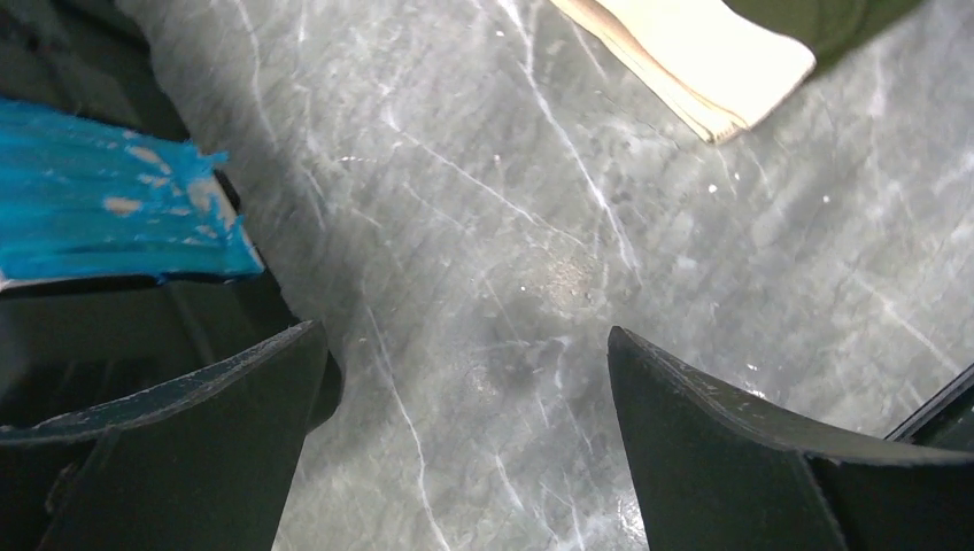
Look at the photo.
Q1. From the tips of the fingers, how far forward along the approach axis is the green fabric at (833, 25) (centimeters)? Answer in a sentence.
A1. Measured along the approach axis, the fingertips are short of the green fabric at (833, 25) by 12.1 centimeters.

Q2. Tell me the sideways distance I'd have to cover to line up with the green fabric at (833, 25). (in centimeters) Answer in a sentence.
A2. The side-to-side move that centers the gripper on the green fabric at (833, 25) is 14.2 centimeters to the right.

